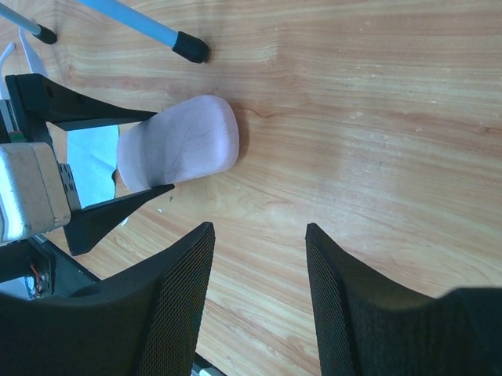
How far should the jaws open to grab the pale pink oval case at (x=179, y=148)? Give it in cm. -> 5.8 centimetres
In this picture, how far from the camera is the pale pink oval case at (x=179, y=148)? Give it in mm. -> 267 millimetres
